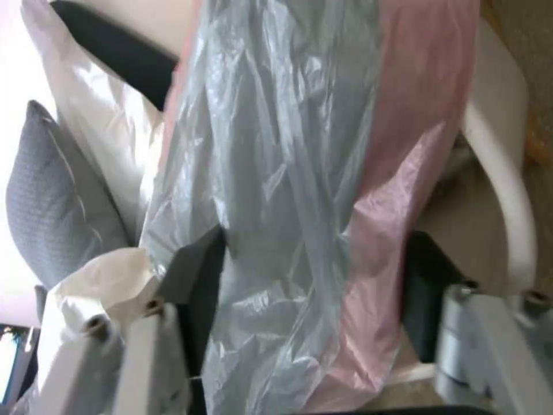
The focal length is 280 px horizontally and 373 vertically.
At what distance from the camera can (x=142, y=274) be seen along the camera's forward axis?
423 millimetres

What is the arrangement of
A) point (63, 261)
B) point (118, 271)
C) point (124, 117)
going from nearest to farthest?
1. point (118, 271)
2. point (63, 261)
3. point (124, 117)

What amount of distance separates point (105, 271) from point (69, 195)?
0.269m

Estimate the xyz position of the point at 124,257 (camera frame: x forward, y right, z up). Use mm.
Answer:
(440, -239, -58)

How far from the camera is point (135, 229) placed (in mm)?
709

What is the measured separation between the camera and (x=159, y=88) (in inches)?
28.98

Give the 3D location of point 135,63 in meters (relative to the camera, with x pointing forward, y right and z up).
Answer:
(0.706, -0.358, 0.276)

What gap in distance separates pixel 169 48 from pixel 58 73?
0.249 metres

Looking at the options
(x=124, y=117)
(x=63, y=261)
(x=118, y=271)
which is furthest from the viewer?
(x=124, y=117)

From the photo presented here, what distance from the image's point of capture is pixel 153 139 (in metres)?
0.667

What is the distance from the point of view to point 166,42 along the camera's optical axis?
0.721 metres

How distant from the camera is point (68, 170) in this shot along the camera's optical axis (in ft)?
1.946

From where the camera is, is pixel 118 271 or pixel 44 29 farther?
pixel 44 29

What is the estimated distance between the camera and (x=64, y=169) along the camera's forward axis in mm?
589

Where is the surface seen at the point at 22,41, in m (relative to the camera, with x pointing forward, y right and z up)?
(0.594, -0.540, 0.267)

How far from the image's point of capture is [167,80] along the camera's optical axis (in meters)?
0.741

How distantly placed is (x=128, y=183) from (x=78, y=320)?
0.354m

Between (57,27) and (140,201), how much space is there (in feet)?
1.096

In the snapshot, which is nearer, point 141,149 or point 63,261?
point 63,261

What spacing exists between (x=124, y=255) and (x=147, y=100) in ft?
1.134

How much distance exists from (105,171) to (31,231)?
171 mm

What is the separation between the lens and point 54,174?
58.2 centimetres

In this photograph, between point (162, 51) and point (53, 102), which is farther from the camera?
point (162, 51)
